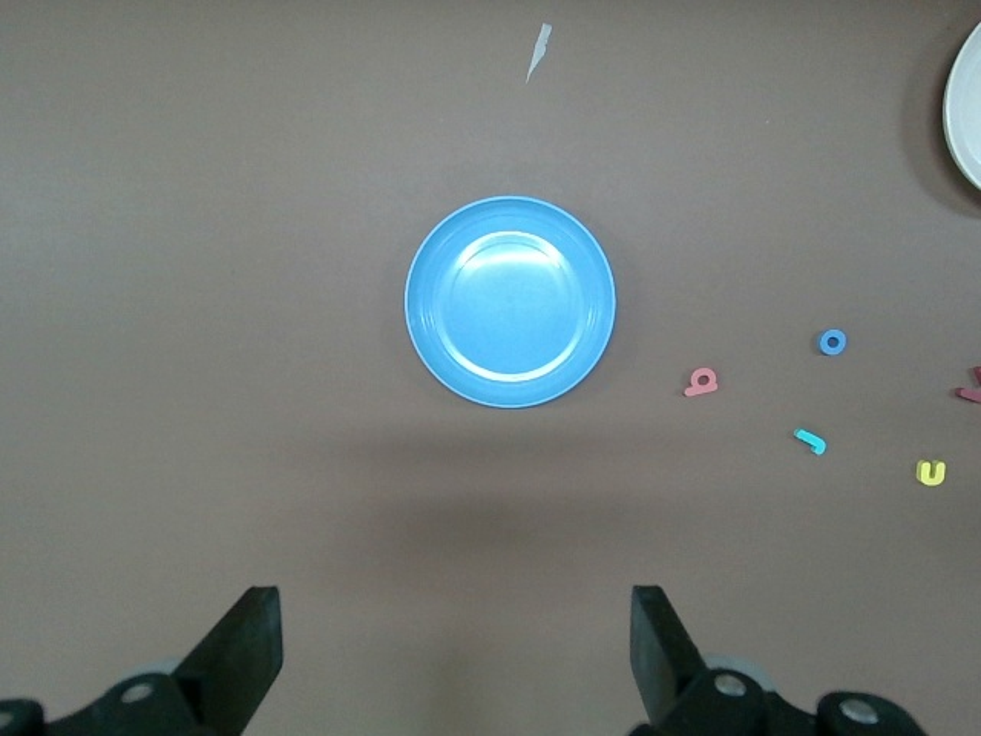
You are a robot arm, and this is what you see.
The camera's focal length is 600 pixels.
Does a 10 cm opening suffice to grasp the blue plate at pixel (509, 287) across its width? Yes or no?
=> no
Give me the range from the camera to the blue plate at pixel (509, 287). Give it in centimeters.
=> 57.4
